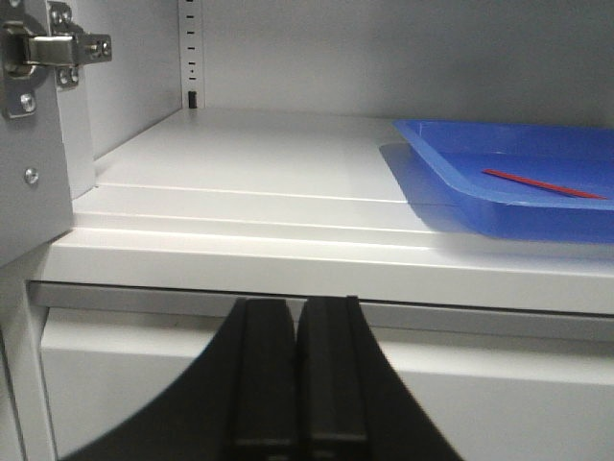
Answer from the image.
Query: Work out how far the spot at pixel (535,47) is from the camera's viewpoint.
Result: 24.9 in
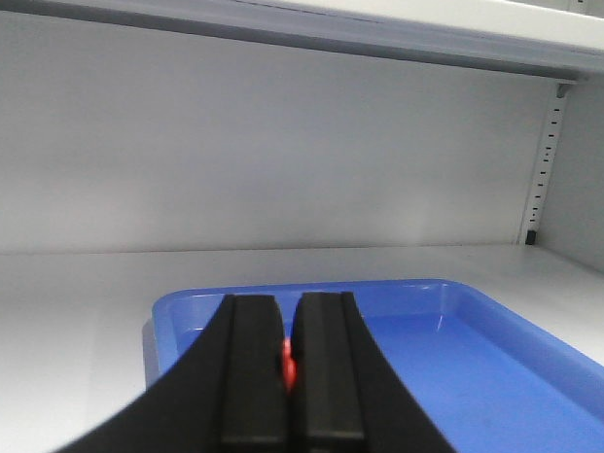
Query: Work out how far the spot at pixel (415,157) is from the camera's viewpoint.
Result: 27.3 in
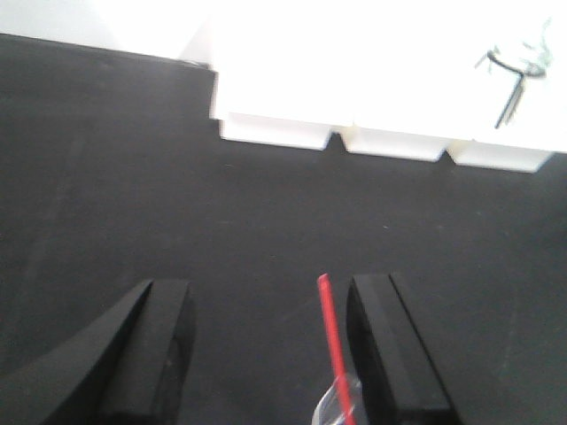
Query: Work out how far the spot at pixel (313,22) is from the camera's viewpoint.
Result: 25.7 in
